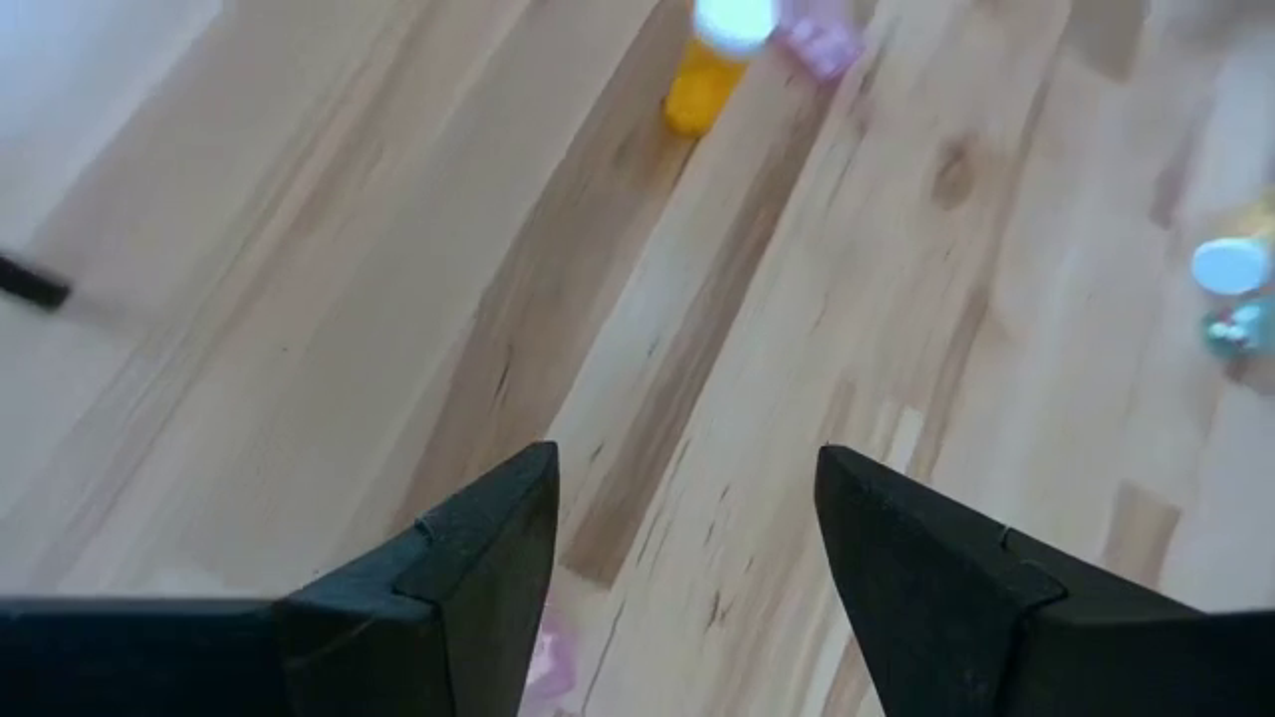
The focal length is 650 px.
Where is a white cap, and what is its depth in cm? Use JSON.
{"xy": [724, 32], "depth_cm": 21.0}
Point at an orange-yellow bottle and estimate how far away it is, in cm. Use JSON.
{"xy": [706, 76], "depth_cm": 23.3}
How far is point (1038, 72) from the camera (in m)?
0.317
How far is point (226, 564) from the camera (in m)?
0.204
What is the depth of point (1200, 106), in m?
0.335
